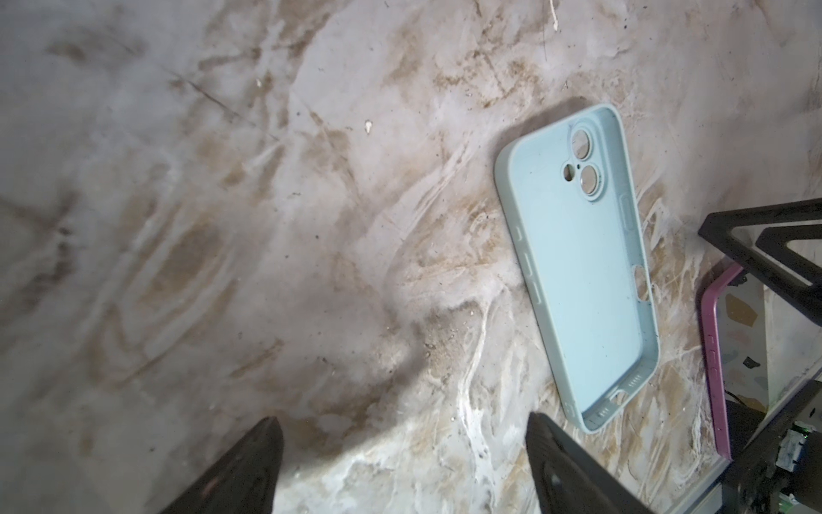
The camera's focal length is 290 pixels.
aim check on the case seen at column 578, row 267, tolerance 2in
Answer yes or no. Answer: No.
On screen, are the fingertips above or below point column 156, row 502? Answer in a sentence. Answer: The fingertips appear above point column 156, row 502 in the photo.
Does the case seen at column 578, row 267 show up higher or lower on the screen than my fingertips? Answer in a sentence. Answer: In the frame, the case seen at column 578, row 267 appears higher than the fingertips.
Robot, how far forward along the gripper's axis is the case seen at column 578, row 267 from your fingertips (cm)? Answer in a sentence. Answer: Projected onto the approach axis, the distance from the fingertips to the case seen at column 578, row 267 comes to 7.5cm.
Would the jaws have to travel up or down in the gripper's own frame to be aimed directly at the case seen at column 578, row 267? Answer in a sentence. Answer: In gripper coordinates, pointing straight at the case seen at column 578, row 267 requires the gripper to move up.
